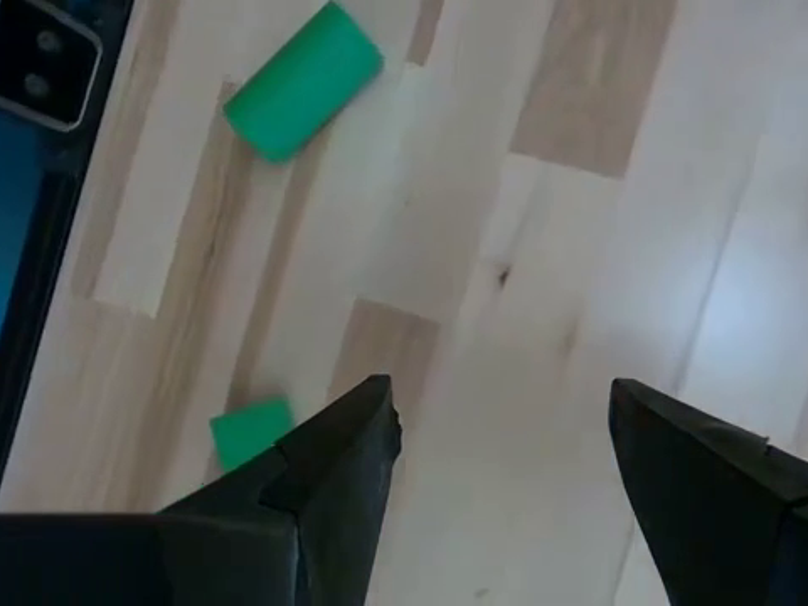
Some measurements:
which way does the smaller green block at (249, 433) move in the image to get to the green cylinder, up or down?
up
Can you tell if the green cylinder is to the right of your hand?
no
Tell me if the smaller green block at (249, 433) is on the right or left side of the gripper as shown in the photo.
left
